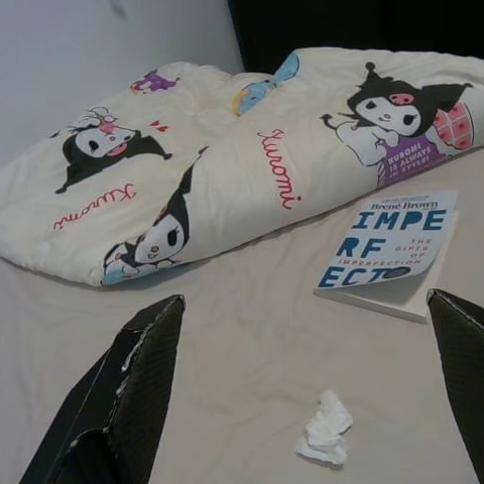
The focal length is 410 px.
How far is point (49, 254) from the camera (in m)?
0.658
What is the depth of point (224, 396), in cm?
46.1
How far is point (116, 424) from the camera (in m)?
0.070
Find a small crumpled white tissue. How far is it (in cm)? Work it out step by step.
Pixel: (326, 429)
Opposite edges: (316, 461), (343, 406)
Apparent span = sqrt((343 - 316)^2 + (461 - 406)^2) = 61 px
Actual span ≈ 5.9 cm
Depth = focal length * actual span / apparent span = 410 * 5.9 / 61 = 39.7 cm
